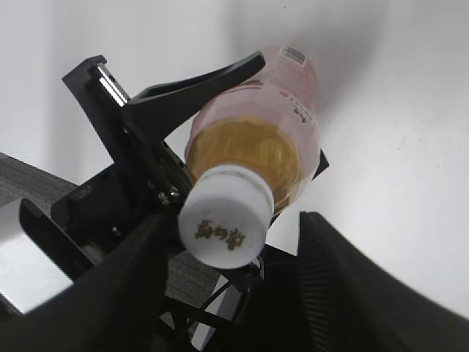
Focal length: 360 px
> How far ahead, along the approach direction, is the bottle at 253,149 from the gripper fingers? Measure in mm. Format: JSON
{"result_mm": 19}
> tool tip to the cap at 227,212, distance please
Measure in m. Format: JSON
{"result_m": 0.021}
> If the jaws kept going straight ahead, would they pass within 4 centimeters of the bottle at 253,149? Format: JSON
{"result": true}
